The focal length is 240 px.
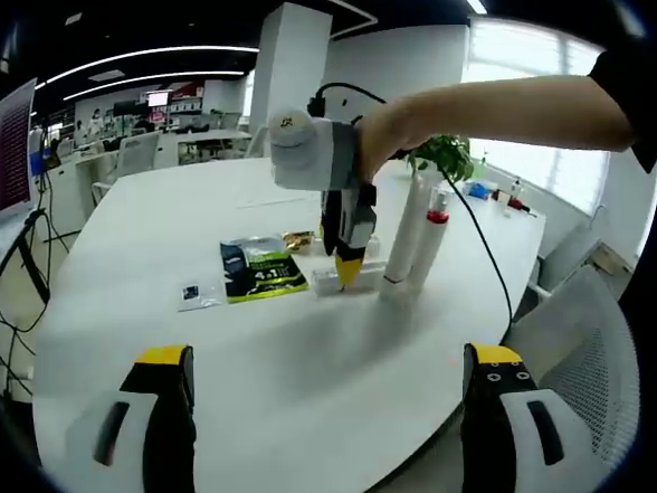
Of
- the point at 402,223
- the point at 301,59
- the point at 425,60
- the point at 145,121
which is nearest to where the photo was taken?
the point at 402,223

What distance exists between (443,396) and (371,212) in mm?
220

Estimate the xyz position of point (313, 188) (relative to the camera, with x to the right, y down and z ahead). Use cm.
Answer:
(-1.4, -5.2, 20.8)

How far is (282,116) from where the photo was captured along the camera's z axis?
0.541 feet

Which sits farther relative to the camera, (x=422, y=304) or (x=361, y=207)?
(x=422, y=304)

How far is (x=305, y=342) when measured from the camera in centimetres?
25.6

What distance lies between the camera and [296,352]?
0.24m

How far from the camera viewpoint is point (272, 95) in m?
2.47

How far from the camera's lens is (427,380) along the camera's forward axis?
22.0cm

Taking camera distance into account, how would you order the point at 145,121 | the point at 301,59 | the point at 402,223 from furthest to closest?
the point at 145,121 → the point at 301,59 → the point at 402,223

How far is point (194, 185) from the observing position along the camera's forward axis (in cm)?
67.4

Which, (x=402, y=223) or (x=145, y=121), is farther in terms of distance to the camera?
(x=145, y=121)

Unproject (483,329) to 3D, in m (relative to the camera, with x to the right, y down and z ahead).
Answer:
(0.237, 0.129, 0.291)

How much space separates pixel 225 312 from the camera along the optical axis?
10.78 inches

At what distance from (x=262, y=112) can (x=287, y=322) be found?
3.12 metres

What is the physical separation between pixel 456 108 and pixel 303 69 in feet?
10.56

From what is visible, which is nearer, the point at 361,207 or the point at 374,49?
the point at 361,207

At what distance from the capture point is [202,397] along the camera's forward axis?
0.17 metres

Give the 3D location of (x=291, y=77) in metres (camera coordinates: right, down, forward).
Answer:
(-0.484, -2.164, 2.452)

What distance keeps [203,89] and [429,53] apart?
18.567 feet

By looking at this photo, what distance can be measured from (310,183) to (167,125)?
593.3 cm

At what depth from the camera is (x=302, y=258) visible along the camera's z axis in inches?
15.81

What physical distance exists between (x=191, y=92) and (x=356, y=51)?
458.8cm
